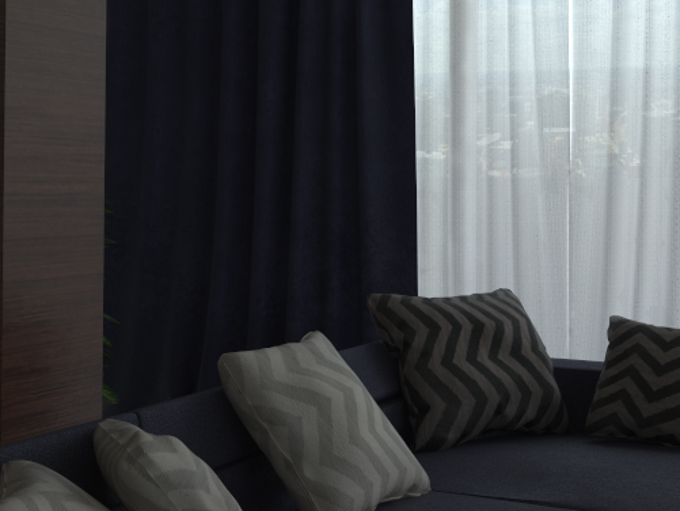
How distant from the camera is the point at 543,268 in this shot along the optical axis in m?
4.51

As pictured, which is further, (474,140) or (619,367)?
(474,140)

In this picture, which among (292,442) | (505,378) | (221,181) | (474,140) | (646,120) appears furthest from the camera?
(221,181)

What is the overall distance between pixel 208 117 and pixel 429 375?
2.01 m

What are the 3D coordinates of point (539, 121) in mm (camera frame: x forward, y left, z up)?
(4453, -747, 501)

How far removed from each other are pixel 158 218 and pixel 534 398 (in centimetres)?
216

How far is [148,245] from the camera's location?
5.20 meters

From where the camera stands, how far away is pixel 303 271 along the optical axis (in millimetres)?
4860

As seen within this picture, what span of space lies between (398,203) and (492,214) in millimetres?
379

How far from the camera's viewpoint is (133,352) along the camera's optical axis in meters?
5.29

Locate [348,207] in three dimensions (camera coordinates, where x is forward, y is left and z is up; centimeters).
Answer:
(483, -3, 20)

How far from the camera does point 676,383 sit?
3497 millimetres

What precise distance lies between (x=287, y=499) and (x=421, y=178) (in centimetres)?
200

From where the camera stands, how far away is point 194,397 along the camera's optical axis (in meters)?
2.68

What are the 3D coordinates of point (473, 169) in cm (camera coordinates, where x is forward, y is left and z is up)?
(462, -51, 33)

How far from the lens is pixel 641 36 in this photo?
4303 mm

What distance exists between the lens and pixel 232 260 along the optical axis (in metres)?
5.04

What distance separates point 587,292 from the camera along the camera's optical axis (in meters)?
4.44

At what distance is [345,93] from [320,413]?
2.29 m

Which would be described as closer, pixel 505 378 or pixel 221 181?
pixel 505 378

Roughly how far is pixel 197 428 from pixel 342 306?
7.24 ft

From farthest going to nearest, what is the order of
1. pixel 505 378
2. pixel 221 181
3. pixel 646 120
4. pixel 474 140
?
1. pixel 221 181
2. pixel 474 140
3. pixel 646 120
4. pixel 505 378

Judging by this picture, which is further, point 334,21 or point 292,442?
point 334,21
